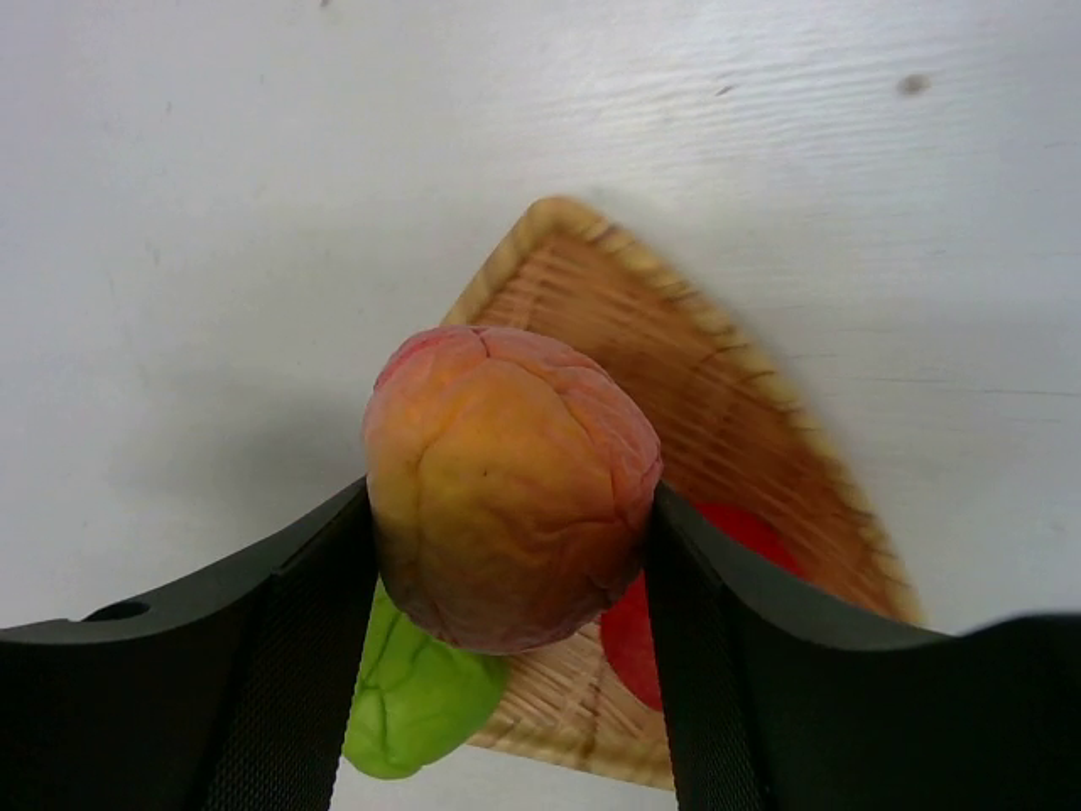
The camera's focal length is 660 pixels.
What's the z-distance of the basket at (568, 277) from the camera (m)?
about 0.213 m

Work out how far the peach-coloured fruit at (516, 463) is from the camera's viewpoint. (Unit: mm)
about 115 mm

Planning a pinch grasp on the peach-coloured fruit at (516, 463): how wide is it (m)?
about 0.054 m

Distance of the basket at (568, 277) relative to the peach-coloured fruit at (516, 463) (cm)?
about 11.3 cm

